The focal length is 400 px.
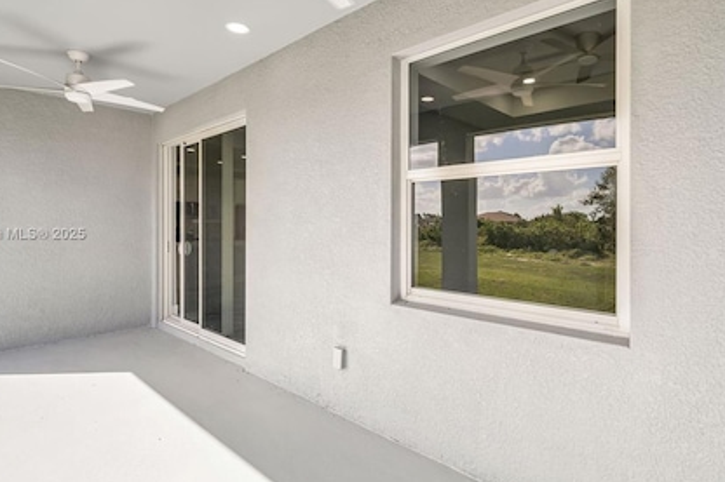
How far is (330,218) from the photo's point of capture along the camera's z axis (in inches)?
111

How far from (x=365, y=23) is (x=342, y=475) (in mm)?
2635

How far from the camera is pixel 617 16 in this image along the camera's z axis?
1.52 m

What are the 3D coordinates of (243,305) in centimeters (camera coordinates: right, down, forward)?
(-110, 62, 411)

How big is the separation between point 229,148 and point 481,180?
3024 millimetres

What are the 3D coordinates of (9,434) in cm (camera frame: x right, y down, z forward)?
(-208, 116, 279)

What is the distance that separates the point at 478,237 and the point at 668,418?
1182 millimetres

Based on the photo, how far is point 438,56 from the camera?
2.31m

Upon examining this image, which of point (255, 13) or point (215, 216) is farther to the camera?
point (215, 216)

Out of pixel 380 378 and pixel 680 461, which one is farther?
pixel 380 378

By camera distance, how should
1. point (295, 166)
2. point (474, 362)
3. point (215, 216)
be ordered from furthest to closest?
point (215, 216) > point (295, 166) > point (474, 362)

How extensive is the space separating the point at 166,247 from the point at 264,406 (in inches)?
119

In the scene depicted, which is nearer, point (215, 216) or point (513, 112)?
point (513, 112)

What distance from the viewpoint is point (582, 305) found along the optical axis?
1.73 m

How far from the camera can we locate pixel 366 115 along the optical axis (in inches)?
99.6

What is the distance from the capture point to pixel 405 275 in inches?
97.0

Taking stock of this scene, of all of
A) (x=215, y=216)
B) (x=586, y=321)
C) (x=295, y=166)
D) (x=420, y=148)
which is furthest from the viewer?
(x=215, y=216)

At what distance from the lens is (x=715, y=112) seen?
4.00 feet

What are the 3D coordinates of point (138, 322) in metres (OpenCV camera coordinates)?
(-2.64, 0.99, 5.36)

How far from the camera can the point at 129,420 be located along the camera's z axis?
2.88m

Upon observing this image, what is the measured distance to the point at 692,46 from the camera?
126 cm

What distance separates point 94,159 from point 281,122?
2.92 metres

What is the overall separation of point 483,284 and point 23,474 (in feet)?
8.41
